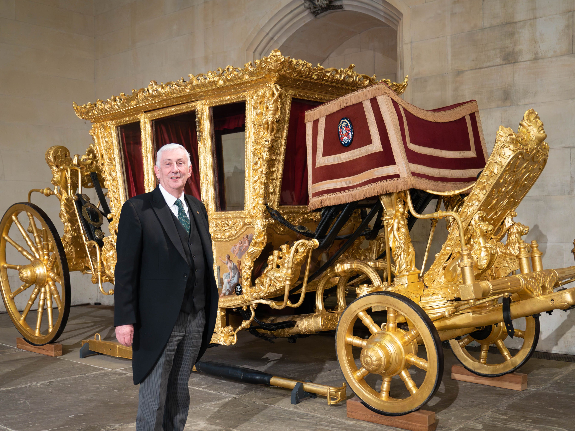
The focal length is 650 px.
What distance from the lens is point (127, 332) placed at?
2521mm

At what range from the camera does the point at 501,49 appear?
17.7 feet

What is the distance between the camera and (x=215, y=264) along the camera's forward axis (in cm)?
429

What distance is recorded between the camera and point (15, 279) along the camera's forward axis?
7.97 metres

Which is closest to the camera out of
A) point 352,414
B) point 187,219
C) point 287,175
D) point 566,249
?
point 187,219

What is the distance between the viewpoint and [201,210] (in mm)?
2826

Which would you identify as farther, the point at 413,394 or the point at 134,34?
the point at 134,34

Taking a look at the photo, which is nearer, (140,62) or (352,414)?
(352,414)

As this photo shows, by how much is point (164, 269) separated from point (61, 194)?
3.11 metres

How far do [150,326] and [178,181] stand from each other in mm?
595

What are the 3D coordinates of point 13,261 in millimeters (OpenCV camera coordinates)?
(-3398, 569, 8043)

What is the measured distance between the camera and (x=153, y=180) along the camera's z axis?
468cm

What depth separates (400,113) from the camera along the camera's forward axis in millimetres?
3541

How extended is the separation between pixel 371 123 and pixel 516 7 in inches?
101

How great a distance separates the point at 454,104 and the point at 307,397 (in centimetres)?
223

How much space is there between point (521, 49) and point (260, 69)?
2554 millimetres

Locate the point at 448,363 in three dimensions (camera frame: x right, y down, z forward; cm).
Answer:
(117, 108, 470)

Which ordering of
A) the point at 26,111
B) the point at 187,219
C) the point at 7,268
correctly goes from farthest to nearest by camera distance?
the point at 26,111 > the point at 7,268 > the point at 187,219

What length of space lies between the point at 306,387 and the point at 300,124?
166 cm

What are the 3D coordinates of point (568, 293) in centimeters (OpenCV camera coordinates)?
(147, 41, 338)

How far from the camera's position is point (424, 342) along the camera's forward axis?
314 centimetres

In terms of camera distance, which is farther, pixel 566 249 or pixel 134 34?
pixel 134 34

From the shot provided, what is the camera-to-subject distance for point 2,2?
8.11m
